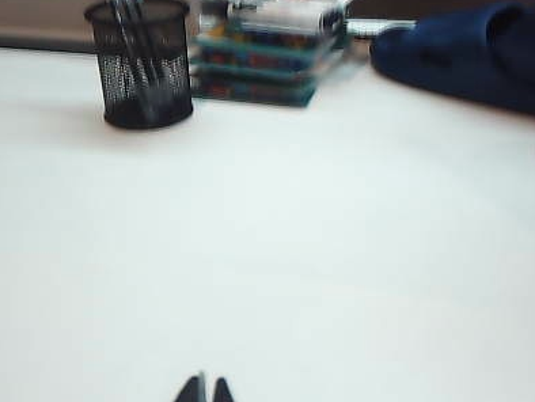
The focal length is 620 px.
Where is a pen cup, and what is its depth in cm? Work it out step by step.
Location: (140, 52)
Opposite edges: (137, 20), (147, 128)
Span in the image = √((147 - 137)² + (128 - 20)²) = 108 px
Actual span ≈ 9.6 cm
Distance from the camera = focal length · actual span / span in the image = 620 · 9.6 / 108 = 55.1 cm
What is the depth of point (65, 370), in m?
0.309
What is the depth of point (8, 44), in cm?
78.1
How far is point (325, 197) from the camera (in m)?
0.442
